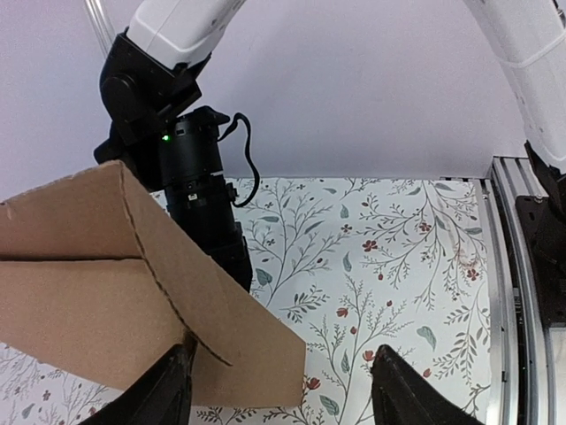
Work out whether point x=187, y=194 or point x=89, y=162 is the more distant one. Point x=89, y=162
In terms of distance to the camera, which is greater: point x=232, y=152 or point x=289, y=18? Point x=232, y=152
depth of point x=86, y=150 556 millimeters
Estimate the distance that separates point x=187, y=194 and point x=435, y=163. 418 millimeters
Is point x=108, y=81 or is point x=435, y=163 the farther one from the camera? Point x=435, y=163
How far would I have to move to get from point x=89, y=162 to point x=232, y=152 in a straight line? 323 millimeters
